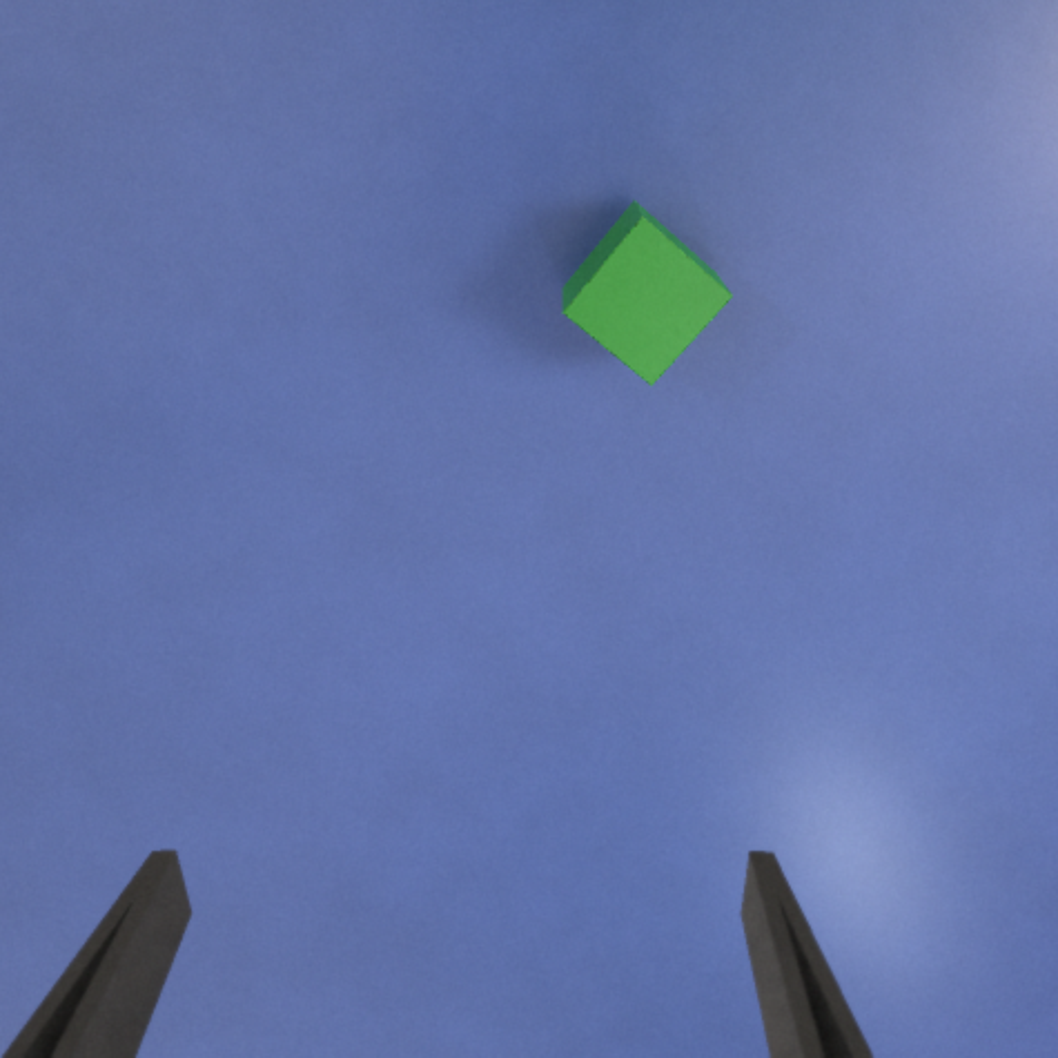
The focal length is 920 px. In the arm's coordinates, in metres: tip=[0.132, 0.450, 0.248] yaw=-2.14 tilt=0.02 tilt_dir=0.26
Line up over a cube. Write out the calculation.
Cube: at (642, 295)
Where the gripper would land: (521, 425)
Gap right in the picture: about 0.028 m
Gap up in the picture: about 0.039 m
Picture right, in the arm's axes = (cos(yaw), sin(yaw)) = (cos(-2.14), sin(-2.14)) = (-0.539, -0.842)
Picture up, in the arm's axes = (-sin(yaw), cos(yaw)) = (0.842, -0.539)
Move = gap right * picture right + gap up * picture up = 0.028 * (-0.539, -0.842) + 0.039 * (0.842, -0.539) = (0.018, -0.045) m
New position = tip + move = (0.132, 0.450) + (0.018, -0.045) = (0.150, 0.405) m
Length of the move = sqrt(0.018^2 + (-0.045)^2) = 0.048 m
Lined up before moving (within 0.02 m)? 0.048 >= 0.02, so no
